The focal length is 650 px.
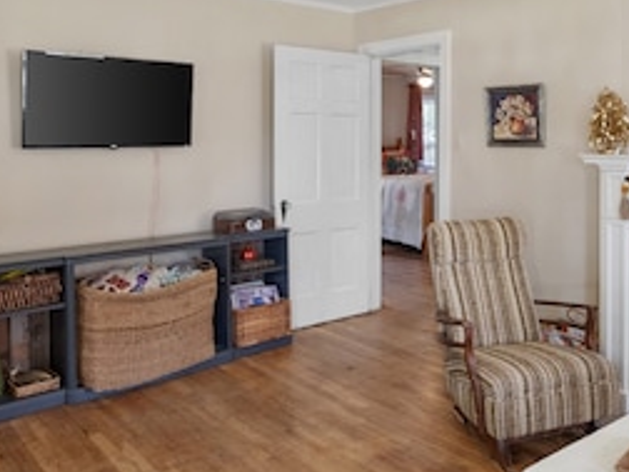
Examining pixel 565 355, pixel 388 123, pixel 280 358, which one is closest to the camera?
pixel 565 355

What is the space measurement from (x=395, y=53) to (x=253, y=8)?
1112 millimetres

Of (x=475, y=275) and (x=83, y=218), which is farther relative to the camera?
(x=83, y=218)

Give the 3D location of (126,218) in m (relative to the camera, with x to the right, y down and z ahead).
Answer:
(-1.15, -0.14, 4.40)

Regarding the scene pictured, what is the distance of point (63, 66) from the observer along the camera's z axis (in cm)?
398

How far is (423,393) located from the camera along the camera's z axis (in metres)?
3.70

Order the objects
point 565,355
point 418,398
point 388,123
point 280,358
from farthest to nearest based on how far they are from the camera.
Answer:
point 388,123
point 280,358
point 418,398
point 565,355

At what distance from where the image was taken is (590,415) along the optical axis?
115 inches

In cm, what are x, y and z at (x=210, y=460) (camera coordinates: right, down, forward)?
(-42, 97, 314)

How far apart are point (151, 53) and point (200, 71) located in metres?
0.35

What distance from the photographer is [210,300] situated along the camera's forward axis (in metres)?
4.25

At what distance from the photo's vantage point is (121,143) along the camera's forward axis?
13.9 ft

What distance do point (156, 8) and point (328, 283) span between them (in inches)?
90.2

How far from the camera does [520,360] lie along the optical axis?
297 cm

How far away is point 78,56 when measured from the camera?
4010mm

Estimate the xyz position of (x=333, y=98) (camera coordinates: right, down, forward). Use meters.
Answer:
(0.17, -1.06, 4.88)

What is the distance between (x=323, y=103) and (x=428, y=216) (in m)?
3.18

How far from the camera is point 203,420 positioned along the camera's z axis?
3559mm

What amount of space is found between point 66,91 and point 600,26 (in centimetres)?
312

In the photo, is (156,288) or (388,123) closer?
(156,288)

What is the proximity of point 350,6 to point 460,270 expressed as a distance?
262 cm

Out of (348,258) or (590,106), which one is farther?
(348,258)

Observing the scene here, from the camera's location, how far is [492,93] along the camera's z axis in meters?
4.03
